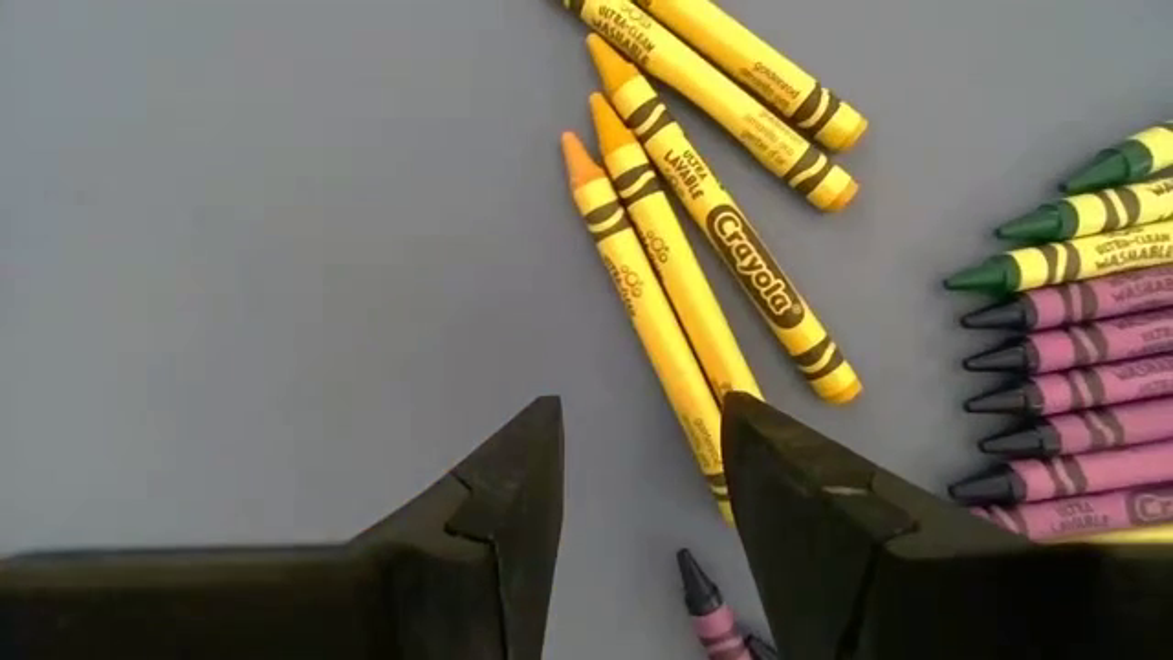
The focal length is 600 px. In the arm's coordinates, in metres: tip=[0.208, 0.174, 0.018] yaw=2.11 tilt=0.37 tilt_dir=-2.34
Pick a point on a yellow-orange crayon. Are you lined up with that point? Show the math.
Yellow-orange crayon: at (688, 393)
Going straight down, the gripper lands at: (643, 412)
Gap right in the image ≈ 0.010 m
Gap up in the image ≈ 0.005 m
Image right, in the arm's axes = (cos(yaw), sin(yaw)) = (cos(2.11), sin(2.11)) = (-0.513, 0.858)
Image up, in the arm's axes = (-sin(yaw), cos(yaw)) = (-0.858, -0.513)
Move = gap right · image right + gap up · image up = 0.010 · (-0.513, 0.858) + 0.005 · (-0.858, -0.513) = (-0.009, 0.006) m
New position = tip + move = (0.208, 0.174) + (-0.009, 0.006) = (0.199, 0.180) m
Distance to move = √((-0.009)² + 0.006²) = 0.011 m
Lined up (within 0.02 m)? 0.011 < 0.02, so yes
